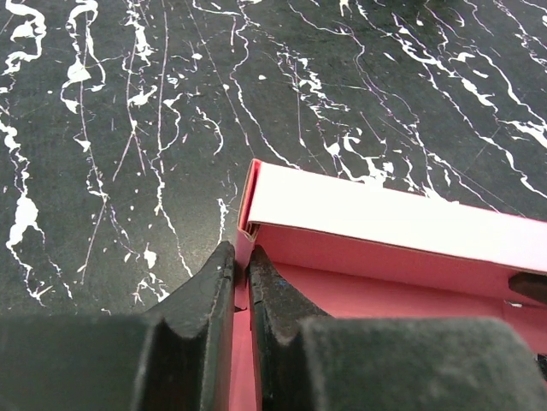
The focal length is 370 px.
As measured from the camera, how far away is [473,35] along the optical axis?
0.314 meters

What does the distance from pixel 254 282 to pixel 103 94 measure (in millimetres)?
185

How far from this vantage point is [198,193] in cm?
19.8

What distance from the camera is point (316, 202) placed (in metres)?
0.105

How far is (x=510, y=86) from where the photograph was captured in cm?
28.4

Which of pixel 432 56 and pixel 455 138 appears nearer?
pixel 455 138

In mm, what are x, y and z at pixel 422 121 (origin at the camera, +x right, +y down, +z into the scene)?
(98, -56, 251)

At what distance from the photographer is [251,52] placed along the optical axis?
0.873 feet

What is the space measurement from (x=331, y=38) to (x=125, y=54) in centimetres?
15.3

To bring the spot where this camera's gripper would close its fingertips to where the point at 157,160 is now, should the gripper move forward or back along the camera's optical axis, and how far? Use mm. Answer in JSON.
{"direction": "forward", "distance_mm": 57}

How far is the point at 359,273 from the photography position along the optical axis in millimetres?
150

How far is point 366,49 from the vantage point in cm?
28.5

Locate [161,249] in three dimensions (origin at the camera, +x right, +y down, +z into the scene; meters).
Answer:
(-0.055, 0.022, 0.178)

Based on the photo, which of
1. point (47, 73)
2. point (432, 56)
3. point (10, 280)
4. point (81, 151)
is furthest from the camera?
point (432, 56)

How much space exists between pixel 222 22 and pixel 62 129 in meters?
0.147

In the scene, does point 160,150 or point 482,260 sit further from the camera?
point 160,150

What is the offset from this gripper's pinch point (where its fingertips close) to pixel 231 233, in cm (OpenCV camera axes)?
(-0.9, -0.5, 3.9)

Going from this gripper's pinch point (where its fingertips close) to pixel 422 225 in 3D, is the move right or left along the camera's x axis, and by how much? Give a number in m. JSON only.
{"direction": "right", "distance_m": 0.055}

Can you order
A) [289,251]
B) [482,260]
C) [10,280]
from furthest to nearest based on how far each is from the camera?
[10,280]
[289,251]
[482,260]

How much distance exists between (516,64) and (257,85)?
207 millimetres

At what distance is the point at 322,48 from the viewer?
27.9 centimetres

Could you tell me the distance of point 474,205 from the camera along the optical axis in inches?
8.65

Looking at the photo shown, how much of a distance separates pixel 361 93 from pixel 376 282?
0.149m

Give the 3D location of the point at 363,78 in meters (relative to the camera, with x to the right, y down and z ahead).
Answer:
(0.063, -0.090, 0.267)

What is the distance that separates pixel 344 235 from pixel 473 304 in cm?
10.0

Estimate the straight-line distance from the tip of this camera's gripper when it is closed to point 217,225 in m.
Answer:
0.044

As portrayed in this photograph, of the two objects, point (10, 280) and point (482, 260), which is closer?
point (482, 260)
